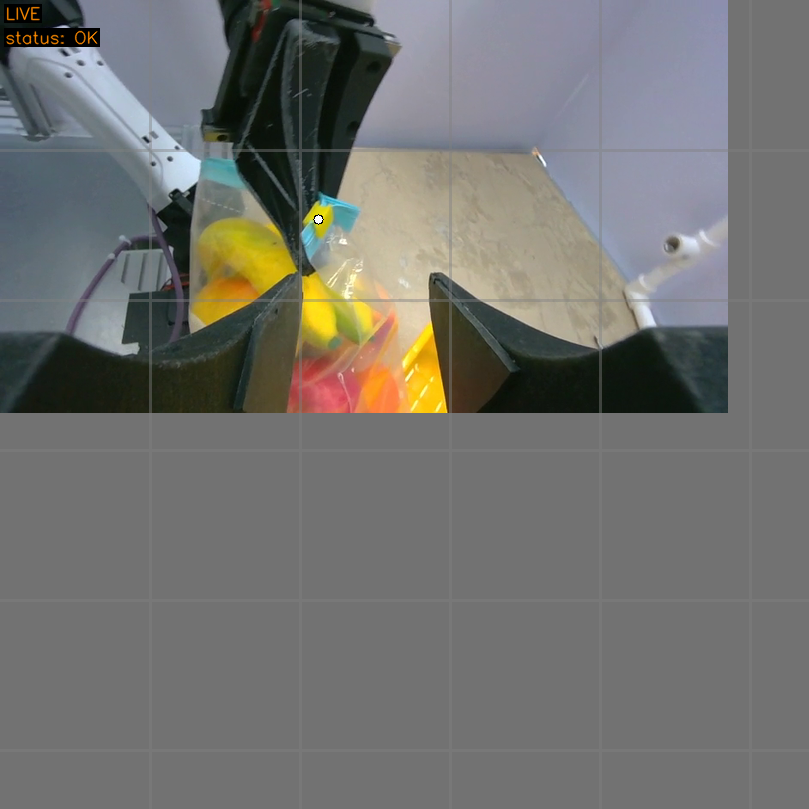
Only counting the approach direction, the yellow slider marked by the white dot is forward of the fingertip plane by 4.1 cm.
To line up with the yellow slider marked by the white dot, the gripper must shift left.
